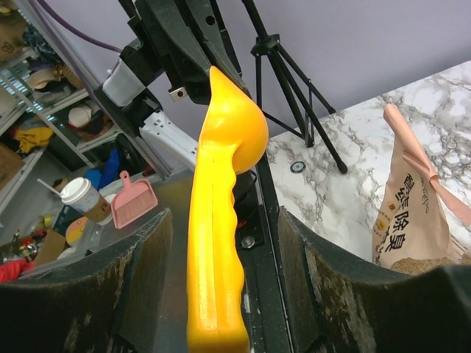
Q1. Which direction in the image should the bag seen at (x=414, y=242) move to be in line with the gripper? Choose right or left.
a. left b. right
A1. a.

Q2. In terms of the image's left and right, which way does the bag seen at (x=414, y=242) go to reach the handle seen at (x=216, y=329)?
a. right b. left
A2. b.

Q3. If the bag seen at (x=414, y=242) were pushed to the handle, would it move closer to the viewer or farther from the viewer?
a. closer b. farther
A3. a.

